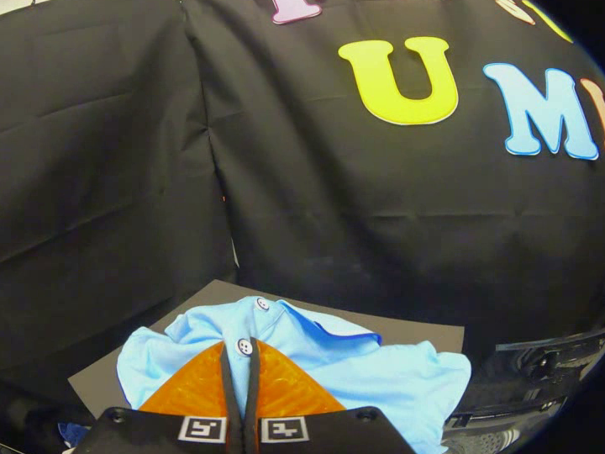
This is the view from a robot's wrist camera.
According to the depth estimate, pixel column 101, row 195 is 56.6 cm from the camera.
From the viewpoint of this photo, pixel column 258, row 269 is 99.3 cm away.
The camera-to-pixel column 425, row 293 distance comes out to 81.0 cm.
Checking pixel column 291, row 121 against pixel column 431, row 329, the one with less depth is pixel column 431, row 329.
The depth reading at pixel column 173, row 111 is 70.4 cm.
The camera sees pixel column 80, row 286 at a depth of 52.5 cm.
